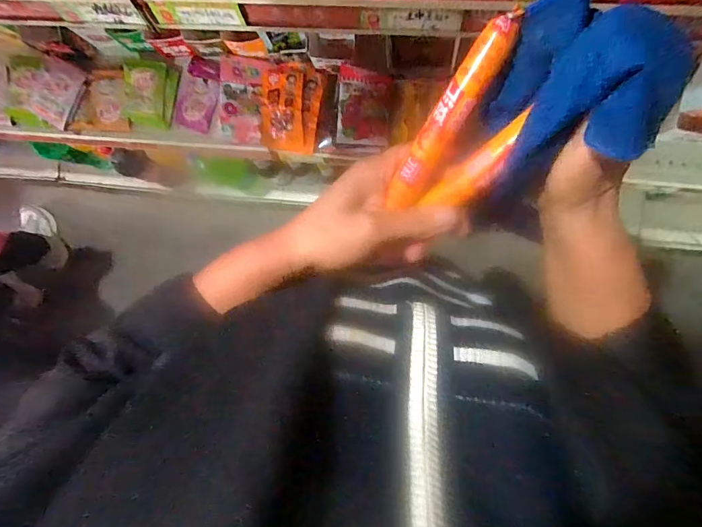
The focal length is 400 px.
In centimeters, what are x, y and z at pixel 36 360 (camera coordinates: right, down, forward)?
(-117.8, 36.4, 149.3)

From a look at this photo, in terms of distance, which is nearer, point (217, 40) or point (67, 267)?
point (217, 40)

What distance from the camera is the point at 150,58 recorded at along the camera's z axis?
76.2 cm

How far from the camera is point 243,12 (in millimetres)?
368

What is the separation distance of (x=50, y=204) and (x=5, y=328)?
0.461 meters

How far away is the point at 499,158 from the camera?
0.243 metres

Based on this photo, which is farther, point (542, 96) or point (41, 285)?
point (41, 285)

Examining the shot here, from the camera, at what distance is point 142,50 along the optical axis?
0.761 meters

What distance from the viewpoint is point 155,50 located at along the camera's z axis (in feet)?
2.487

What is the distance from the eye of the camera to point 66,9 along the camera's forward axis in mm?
388

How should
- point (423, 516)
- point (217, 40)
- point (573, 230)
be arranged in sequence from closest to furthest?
point (423, 516), point (573, 230), point (217, 40)

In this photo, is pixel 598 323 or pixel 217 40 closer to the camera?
pixel 598 323

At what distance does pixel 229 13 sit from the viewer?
1.191 feet

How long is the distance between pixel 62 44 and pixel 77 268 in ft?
3.358

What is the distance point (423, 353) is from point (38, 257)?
1699 millimetres

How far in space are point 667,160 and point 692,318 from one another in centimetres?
89.1

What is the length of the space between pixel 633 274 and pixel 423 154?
16.2cm

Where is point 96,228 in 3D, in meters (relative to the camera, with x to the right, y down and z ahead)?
(-0.973, -0.135, 1.522)

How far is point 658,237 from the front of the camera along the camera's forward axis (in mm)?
1130

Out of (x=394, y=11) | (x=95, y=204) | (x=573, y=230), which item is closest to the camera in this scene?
(x=573, y=230)

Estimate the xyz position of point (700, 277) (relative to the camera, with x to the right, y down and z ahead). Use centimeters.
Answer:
(107.6, 4.4, 125.7)

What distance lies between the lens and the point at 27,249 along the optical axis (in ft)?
4.668

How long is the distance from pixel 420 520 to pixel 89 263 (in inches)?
68.23
